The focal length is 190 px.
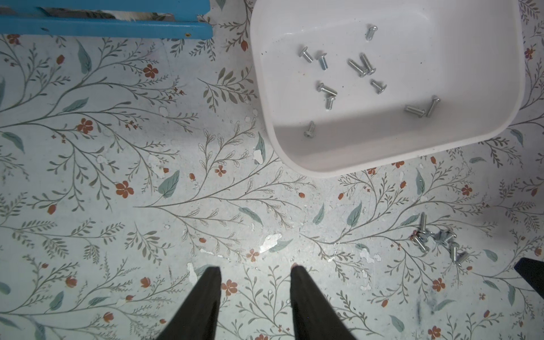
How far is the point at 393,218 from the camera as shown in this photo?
0.806ft

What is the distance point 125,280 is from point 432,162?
0.401 metres

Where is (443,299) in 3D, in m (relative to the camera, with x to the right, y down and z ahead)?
(0.250, 0.167, 0.259)

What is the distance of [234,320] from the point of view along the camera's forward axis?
6.1 centimetres

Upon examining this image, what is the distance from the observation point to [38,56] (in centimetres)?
20.0

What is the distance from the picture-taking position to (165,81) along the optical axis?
0.213m

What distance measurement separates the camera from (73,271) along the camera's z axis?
21.6 cm

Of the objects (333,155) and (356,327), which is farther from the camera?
(356,327)

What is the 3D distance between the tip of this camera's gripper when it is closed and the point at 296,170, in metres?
0.090

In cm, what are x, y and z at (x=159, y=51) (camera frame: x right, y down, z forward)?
(-11.1, -12.2, 21.1)

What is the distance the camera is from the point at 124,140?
21.3 cm

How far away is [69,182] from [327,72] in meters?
0.314

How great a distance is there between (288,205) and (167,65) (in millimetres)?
204

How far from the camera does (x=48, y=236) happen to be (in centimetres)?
21.2

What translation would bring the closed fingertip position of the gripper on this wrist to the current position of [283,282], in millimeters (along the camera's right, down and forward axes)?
(28, 81, 140)

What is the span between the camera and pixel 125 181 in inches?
8.47

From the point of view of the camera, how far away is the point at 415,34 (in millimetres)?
228

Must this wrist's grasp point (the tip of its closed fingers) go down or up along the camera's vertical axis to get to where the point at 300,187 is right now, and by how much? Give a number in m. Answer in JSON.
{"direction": "up", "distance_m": 0.029}

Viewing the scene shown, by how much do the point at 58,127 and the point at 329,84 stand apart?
306mm

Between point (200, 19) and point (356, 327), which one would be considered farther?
point (356, 327)

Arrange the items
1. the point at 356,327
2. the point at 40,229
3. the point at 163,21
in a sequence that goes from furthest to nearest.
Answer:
1. the point at 356,327
2. the point at 40,229
3. the point at 163,21

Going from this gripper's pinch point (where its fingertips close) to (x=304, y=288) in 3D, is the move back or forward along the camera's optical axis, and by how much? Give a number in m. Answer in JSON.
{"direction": "back", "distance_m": 0.022}

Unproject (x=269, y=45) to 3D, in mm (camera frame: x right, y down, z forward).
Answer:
(10, -132, 217)

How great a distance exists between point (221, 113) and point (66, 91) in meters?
0.165

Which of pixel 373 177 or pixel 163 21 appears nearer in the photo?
pixel 163 21

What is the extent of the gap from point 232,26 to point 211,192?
179 millimetres

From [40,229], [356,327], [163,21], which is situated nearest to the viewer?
[163,21]
